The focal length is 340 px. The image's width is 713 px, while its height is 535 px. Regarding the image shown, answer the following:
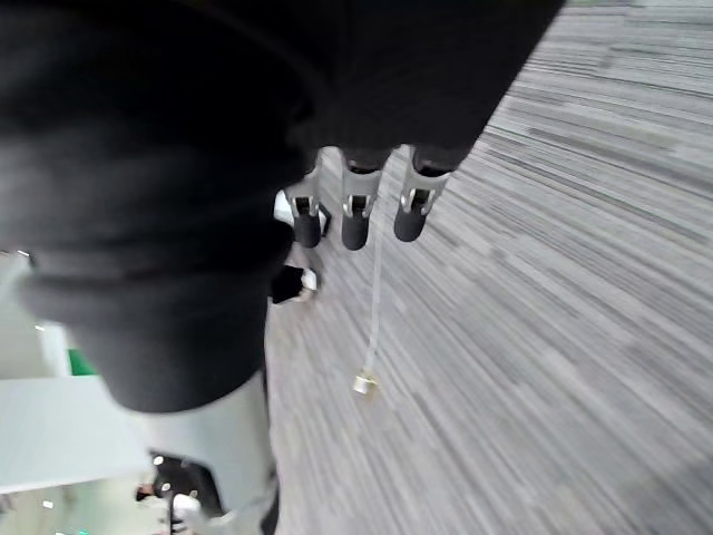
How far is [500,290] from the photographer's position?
2.639 ft

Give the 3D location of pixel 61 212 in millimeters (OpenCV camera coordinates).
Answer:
(-40, -10, 47)

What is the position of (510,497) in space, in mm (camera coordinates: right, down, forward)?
(368, 487, 760)

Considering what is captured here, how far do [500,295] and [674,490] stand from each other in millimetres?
438

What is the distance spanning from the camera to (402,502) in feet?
3.637

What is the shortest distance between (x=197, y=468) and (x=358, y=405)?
4.605 ft

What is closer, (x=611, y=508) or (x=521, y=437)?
(x=611, y=508)

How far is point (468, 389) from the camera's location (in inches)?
34.66

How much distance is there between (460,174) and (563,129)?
0.276 metres

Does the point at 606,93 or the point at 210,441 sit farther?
the point at 606,93

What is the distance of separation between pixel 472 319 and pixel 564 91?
1.751ft

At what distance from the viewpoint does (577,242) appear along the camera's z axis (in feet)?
2.151

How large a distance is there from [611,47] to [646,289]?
1.458 ft

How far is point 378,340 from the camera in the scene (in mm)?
1277

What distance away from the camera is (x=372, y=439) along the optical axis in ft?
4.241

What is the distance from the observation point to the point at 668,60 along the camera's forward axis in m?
0.528

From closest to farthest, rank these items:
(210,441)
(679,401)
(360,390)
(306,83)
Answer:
1. (306,83)
2. (210,441)
3. (679,401)
4. (360,390)

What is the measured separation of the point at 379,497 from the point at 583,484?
2.640 feet

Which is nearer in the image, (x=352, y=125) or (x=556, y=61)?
(x=352, y=125)

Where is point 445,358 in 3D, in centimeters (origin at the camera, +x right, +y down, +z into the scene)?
(27.7, 21.8, 95.8)

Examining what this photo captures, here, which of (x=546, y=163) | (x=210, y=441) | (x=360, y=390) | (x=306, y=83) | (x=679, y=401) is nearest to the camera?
(x=306, y=83)

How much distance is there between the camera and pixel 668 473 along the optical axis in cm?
51.3

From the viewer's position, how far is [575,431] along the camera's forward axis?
25.29 inches
